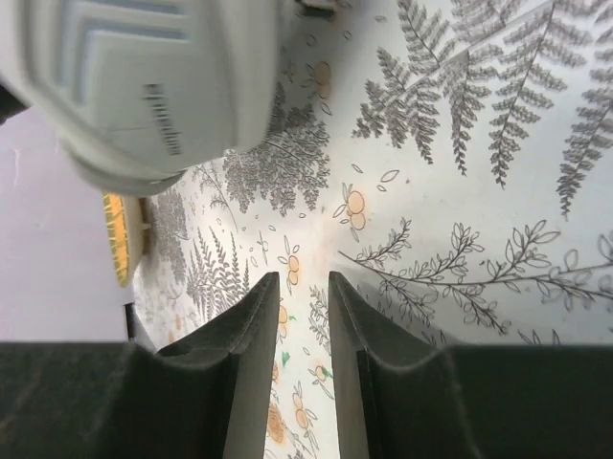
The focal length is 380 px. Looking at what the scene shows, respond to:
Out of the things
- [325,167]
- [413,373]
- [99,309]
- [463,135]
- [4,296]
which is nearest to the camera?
[413,373]

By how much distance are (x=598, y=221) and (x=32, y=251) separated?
749mm

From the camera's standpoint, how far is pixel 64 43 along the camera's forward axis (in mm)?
106

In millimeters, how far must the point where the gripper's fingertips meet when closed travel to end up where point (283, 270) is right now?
66

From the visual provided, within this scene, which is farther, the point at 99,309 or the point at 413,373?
the point at 99,309

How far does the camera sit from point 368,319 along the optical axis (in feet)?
0.312

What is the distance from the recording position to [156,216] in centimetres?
45.5

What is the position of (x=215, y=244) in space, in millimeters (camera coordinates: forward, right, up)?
(298, -72, -8)

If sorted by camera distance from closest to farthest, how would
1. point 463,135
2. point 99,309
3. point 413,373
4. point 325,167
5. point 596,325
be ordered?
point 413,373 → point 596,325 → point 463,135 → point 325,167 → point 99,309

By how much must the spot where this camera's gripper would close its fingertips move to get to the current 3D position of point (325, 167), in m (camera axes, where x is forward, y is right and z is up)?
(0.022, 0.010, 0.049)

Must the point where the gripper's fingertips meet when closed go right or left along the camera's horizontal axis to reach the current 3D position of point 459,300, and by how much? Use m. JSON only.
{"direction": "right", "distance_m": 0.051}

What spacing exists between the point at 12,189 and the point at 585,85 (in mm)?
731

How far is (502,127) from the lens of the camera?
10.4 centimetres

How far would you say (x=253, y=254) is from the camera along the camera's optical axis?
24.4 centimetres

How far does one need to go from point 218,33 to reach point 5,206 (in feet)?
2.153

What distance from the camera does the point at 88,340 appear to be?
70.1cm

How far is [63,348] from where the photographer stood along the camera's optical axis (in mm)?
34

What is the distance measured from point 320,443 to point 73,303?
2.087ft

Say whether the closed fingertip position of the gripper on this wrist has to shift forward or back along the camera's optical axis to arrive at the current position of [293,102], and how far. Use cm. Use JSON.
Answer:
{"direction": "forward", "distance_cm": 3.8}

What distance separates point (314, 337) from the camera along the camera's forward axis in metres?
0.195

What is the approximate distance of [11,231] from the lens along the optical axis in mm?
599

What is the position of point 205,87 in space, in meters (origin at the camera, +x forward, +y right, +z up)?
(0.125, -0.034, 0.049)

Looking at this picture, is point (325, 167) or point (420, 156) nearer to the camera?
point (420, 156)

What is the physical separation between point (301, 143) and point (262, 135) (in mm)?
26

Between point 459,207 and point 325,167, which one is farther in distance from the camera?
point 325,167

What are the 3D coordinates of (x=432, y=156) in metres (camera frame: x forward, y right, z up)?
(0.124, 0.041, 0.026)
